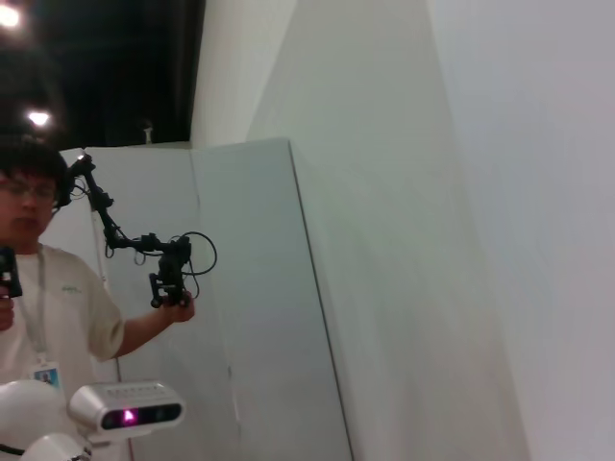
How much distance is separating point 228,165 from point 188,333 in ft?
2.08

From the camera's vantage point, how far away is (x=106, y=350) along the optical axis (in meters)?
1.56

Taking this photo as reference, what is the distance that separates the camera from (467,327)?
118.4cm

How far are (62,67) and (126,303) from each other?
12.552 ft

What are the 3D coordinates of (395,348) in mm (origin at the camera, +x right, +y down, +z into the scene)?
(219, 311, 1566)

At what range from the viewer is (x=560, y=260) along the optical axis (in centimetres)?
69.8

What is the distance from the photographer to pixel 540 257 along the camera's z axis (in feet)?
2.41

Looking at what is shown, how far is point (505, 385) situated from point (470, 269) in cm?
22.3

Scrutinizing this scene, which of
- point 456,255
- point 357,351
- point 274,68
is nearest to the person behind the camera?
point 456,255

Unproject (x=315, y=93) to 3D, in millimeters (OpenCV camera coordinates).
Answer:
(6, -432, 1807)

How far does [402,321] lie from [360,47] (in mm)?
689

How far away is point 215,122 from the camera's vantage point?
3.71m

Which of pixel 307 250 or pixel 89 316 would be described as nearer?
pixel 89 316

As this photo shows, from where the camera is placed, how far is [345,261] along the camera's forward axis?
1.82 metres

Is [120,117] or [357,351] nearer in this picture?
[357,351]

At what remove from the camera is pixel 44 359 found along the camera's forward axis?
4.431 ft

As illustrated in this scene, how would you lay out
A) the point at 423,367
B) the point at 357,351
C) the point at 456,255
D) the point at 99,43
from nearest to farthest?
the point at 456,255, the point at 423,367, the point at 357,351, the point at 99,43

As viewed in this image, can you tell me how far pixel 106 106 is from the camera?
571.8 centimetres

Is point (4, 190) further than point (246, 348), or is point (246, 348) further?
point (246, 348)

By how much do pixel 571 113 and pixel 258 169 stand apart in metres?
1.61

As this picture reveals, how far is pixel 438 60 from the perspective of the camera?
1.07 meters

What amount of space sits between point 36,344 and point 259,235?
3.152 ft

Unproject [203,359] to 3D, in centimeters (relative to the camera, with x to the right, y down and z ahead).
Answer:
(-39.8, 45.7, 209.9)
